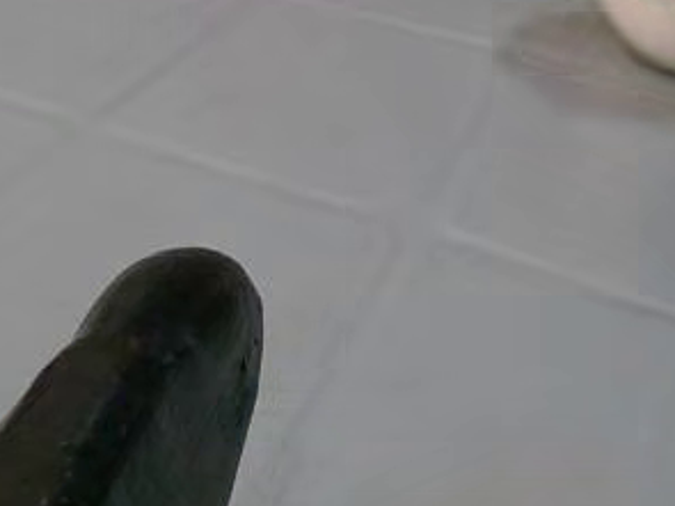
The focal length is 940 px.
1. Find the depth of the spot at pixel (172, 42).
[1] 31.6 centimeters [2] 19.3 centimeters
1
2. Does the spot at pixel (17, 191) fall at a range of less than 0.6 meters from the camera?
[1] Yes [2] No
1
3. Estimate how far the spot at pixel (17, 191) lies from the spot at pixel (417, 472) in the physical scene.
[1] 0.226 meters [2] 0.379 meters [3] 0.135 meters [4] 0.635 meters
3
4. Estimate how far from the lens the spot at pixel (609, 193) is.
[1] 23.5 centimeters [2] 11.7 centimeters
1
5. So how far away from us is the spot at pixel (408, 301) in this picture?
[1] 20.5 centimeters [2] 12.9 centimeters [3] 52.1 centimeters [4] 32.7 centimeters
1
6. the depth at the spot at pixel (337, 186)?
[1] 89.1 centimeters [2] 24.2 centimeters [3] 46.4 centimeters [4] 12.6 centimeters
2
